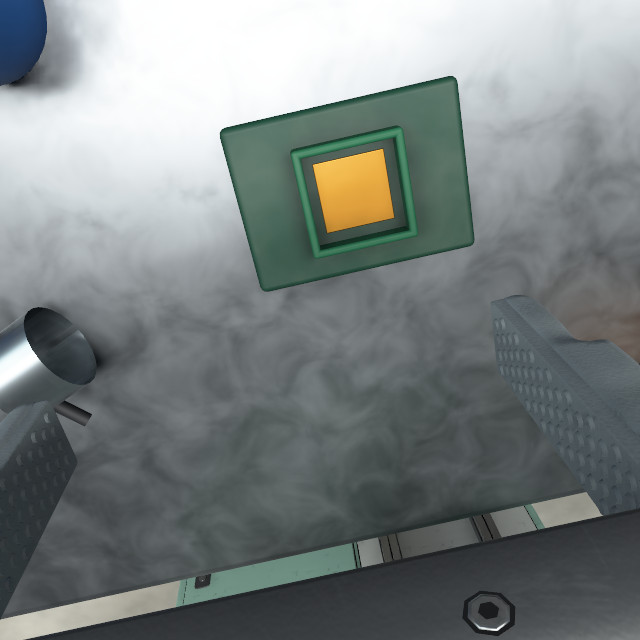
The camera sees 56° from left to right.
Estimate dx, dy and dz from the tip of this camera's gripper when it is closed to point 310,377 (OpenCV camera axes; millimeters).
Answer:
(2, 38, 414)

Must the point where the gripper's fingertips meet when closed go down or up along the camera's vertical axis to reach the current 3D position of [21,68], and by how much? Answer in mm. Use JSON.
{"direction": "up", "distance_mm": 195}

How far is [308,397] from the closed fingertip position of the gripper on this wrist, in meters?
0.43

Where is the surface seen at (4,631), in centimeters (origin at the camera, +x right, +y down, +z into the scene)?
(-95.3, 94.1, 180.4)

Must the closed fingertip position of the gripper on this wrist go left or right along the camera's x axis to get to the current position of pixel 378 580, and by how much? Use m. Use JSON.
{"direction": "right", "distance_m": 0.017}

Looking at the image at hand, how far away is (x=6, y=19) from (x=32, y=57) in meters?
0.06

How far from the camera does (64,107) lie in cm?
45.6

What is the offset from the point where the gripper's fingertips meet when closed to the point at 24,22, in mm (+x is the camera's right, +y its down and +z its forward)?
(-184, -213, 243)

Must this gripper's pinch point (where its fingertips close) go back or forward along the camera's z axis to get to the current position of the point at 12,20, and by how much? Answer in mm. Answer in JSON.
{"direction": "forward", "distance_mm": 225}

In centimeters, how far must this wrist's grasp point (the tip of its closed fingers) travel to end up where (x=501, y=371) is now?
5.6

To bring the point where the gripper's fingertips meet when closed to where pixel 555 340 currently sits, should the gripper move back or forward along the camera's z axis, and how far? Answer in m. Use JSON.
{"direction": "back", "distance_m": 0.030}

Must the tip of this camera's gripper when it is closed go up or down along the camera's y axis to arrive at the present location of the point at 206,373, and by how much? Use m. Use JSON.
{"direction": "down", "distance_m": 0.034}

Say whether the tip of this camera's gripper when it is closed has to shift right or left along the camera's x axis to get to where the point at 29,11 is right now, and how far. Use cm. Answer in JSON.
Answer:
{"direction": "left", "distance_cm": 18.4}

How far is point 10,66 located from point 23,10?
0.04 metres

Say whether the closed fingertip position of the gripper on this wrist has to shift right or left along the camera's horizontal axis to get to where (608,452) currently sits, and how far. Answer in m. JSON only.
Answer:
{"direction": "right", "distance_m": 0.057}

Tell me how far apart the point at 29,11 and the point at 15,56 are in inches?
1.26

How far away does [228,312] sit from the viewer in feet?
1.75

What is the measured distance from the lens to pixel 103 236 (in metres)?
0.50

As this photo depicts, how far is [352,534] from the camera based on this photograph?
0.65 metres

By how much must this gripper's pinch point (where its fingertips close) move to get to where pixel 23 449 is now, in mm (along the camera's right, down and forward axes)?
(-55, 12, -20)
